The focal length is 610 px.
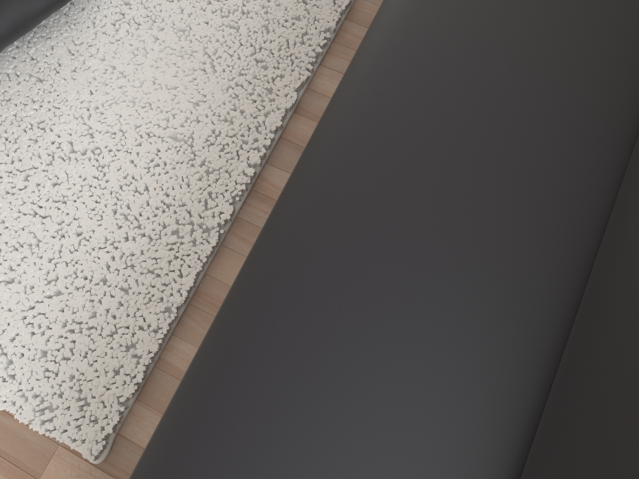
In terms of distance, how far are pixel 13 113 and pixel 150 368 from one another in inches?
32.8

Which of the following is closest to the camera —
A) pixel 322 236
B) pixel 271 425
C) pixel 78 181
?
pixel 271 425

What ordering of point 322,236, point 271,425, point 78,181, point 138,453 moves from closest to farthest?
1. point 271,425
2. point 322,236
3. point 138,453
4. point 78,181

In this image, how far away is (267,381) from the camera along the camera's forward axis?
1069 mm

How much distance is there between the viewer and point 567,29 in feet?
3.92

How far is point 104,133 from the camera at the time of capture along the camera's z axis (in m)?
1.68

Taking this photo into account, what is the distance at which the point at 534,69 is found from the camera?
3.87ft

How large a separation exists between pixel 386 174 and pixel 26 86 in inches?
46.6

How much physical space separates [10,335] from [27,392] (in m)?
0.15

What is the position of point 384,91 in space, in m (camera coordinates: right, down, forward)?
(0.13, -0.29, 1.18)

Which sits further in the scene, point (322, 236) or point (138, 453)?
point (138, 453)

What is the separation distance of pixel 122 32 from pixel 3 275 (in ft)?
2.52

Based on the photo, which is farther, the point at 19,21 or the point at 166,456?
the point at 19,21

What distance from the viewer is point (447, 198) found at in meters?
1.13

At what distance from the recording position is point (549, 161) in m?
1.13

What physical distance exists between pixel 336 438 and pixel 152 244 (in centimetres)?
78

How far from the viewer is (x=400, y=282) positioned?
1094 mm

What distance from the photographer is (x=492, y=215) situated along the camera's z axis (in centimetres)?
111

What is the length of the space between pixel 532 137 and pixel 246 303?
24.4 inches

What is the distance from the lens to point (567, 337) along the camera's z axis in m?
1.06

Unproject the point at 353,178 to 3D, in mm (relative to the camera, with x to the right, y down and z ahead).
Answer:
(65, -116, 1145)

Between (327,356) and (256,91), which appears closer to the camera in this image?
(327,356)

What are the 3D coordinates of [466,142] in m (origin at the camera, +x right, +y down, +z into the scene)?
(0.28, -0.19, 1.15)
